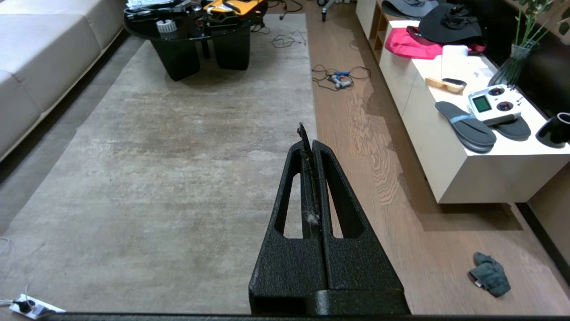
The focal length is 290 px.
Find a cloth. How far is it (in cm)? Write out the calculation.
Location: (490, 273)
Edge pixels: (479, 287), (499, 263)
Span in pixels = √((499 − 479)² + (287 − 263)²) = 31 px
Real span ≈ 11.6 cm
Distance = focal length × real span / span in pixels = 290 × 11.6 / 31 = 108.5 cm
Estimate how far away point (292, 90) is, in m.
1.96
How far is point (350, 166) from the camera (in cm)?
150.0
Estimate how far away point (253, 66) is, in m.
2.16
